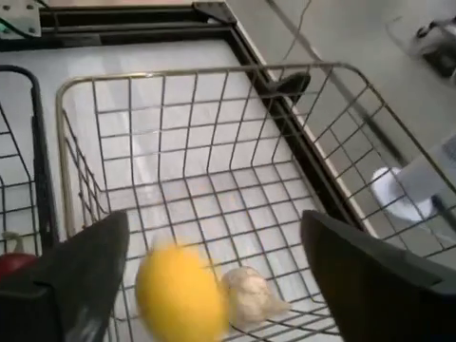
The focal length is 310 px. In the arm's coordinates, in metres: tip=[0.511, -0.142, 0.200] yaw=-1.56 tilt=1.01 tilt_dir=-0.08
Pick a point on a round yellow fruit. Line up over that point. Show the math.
Round yellow fruit: pixel (180, 289)
Where the gripper would land: (181, 291)
Offset right in the image ~ 0.000 m
Offset up in the image ~ 0.001 m
Image right, in the arm's axes = (cos(yaw), sin(yaw)) = (cos(-1.56), sin(-1.56)) = (0.011, -1.000)
Image up, in the arm's axes = (-sin(yaw), cos(yaw)) = (1.000, 0.011)
Move = offset right * image right + offset up * image up = 0.000 * (0.011, -1.000) + 0.001 * (1.000, 0.011) = (0.001, 0.000) m
New position = tip + move = (0.511, -0.142) + (0.001, 0.000) = (0.512, -0.142) m
Length of the move = sqrt(0.001**2 + 0.000**2) = 0.001 m
Lined up to begin with (within 0.02 m)? 0.001 < 0.02, so yes
